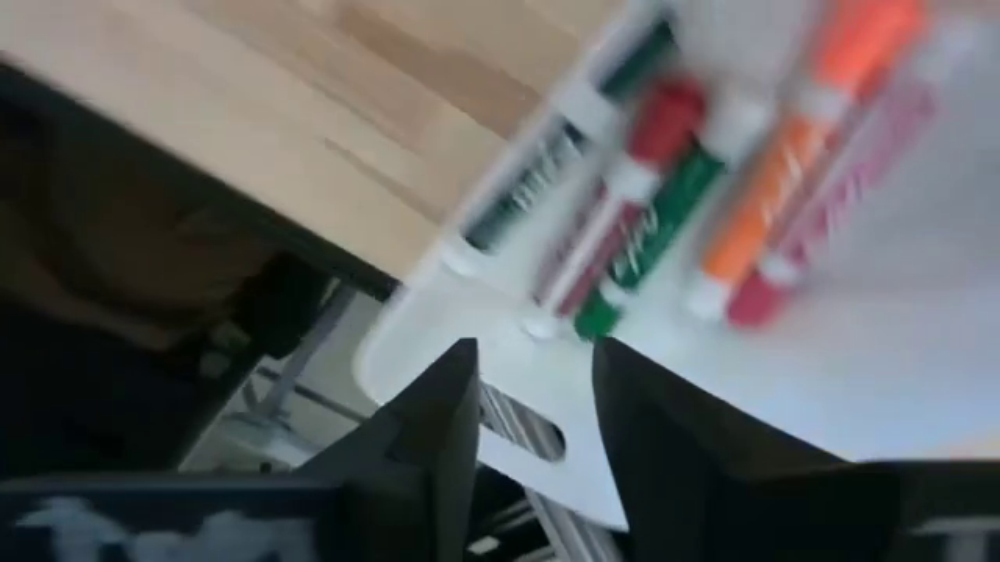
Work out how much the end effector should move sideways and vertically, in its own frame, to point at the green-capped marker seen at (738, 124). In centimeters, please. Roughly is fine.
Aligning the claw with the green-capped marker seen at (738, 124) in the gripper's own frame takes 7 centimeters to the right and 4 centimeters up.
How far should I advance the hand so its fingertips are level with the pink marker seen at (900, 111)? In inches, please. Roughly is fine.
3 inches from the fingertips.
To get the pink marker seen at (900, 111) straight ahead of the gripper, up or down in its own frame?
In the gripper frame, the vertical direction toward the pink marker seen at (900, 111) is up.
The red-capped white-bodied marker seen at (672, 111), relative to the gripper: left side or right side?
For the red-capped white-bodied marker seen at (672, 111), it's right.
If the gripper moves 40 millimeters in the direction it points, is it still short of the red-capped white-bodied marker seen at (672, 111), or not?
yep
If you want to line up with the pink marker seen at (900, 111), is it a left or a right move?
Looks like right.
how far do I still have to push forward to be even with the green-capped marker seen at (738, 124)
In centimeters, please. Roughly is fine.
Close to 8 centimeters.
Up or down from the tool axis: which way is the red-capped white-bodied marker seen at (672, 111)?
In the gripper's own frame, pointing straight at the red-capped white-bodied marker seen at (672, 111) requires the gripper to move up.
